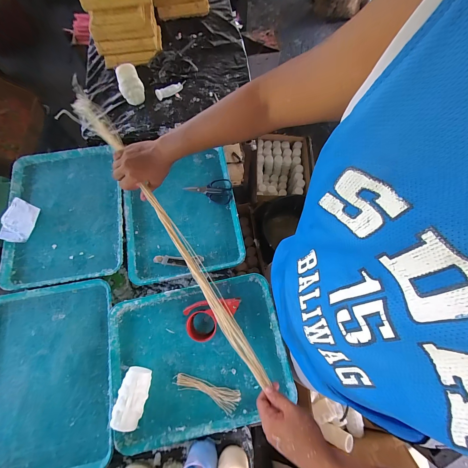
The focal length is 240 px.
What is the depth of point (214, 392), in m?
0.590
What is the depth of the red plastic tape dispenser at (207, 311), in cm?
62.1
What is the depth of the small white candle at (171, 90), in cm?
84.7
